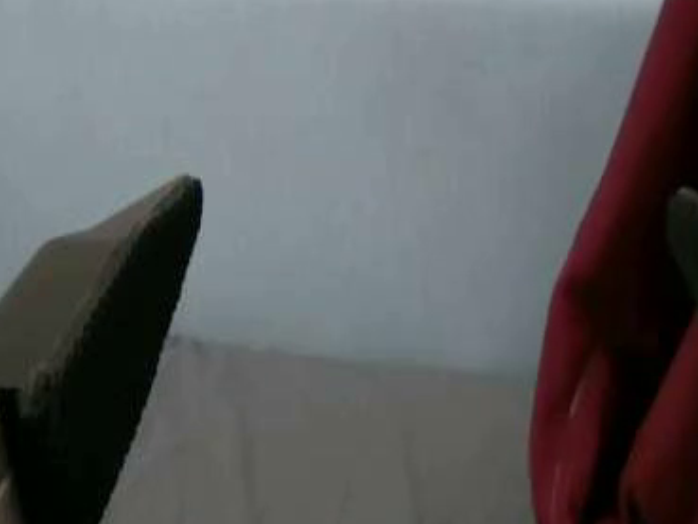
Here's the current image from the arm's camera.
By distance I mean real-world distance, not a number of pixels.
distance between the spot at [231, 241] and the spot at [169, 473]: 8.0 inches
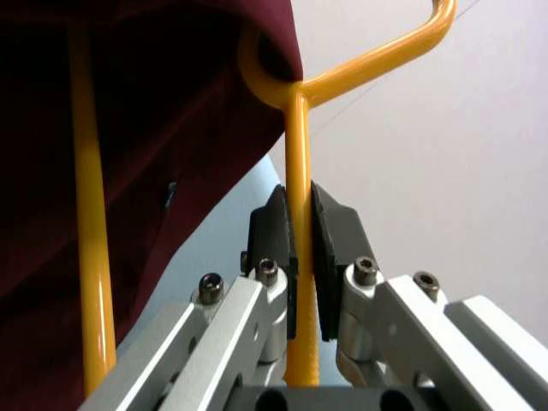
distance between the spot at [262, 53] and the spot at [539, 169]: 25.3 inches
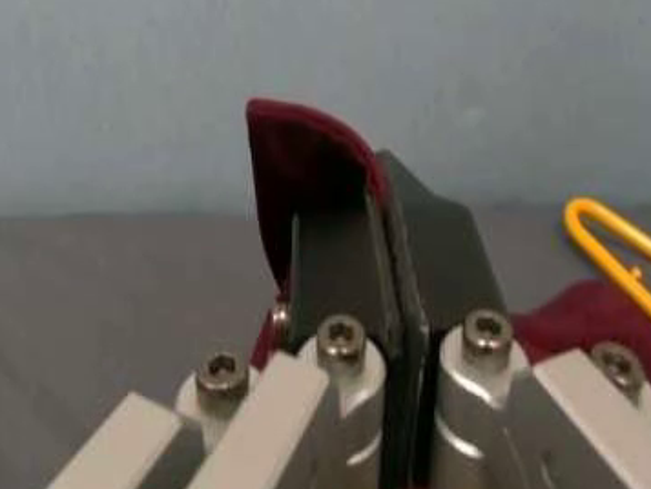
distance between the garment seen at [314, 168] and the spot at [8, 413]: 9.3 inches
